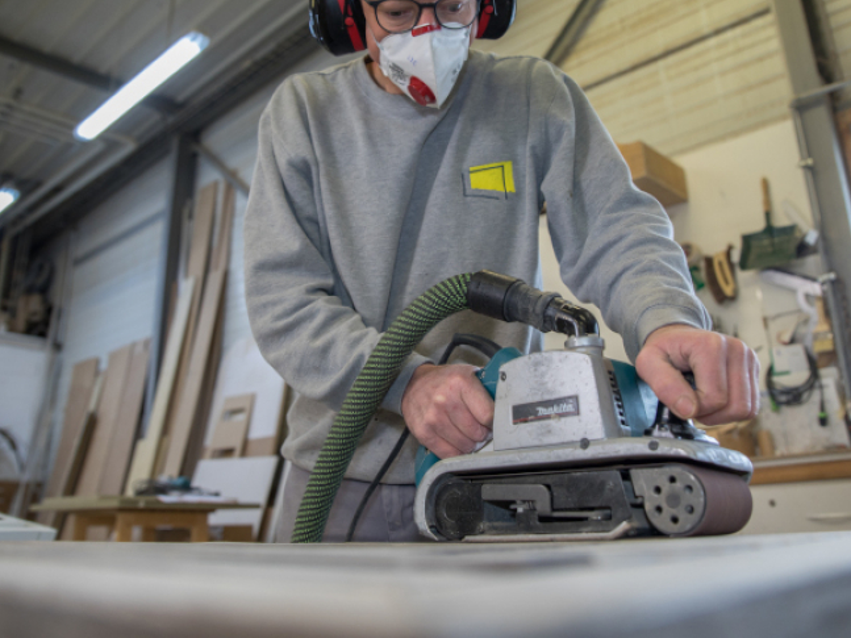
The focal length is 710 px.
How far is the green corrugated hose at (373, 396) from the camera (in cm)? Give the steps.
Edges: (459, 275), (292, 541)
Physical size ~ 39.1 cm
Size in pixels = sqrt((459 - 292)**2 + (541 - 275)**2) = 314 px
Depth = focal length * physical size / size in pixels = 710 * 39.1 / 314 = 88.4 cm
